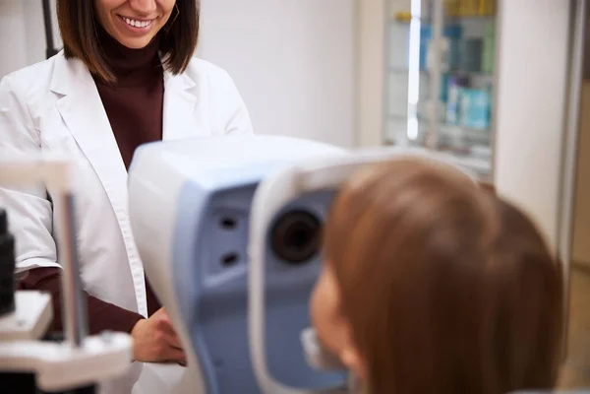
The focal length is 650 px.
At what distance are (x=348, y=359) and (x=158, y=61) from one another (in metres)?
0.85

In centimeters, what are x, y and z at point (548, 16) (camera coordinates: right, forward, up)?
(100, 258, 71)

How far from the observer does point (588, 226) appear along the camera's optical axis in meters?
2.57

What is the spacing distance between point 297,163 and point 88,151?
0.65m

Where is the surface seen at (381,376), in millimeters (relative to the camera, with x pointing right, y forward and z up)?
(67, 512, -140)

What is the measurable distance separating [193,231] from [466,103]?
285 centimetres

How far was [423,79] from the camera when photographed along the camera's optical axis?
360 cm

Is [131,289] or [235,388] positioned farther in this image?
[131,289]

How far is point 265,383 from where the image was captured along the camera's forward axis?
1.89 feet

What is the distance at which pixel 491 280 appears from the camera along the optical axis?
49 cm

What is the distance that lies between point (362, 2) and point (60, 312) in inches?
122

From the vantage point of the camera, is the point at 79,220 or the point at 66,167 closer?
the point at 66,167

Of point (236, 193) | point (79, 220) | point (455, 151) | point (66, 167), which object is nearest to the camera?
point (66, 167)

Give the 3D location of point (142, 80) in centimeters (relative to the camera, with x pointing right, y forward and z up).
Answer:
(-28, 122, 22)

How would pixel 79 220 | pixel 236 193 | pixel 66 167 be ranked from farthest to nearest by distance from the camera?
pixel 79 220
pixel 236 193
pixel 66 167

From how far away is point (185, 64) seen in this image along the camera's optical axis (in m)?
1.23

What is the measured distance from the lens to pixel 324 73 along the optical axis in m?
3.56

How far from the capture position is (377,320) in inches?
19.8

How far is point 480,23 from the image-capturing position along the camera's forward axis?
3203 millimetres

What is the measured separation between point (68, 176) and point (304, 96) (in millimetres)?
3061

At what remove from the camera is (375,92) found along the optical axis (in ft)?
12.0

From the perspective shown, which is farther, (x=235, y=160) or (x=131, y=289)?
(x=131, y=289)

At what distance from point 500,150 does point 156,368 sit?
2291 mm
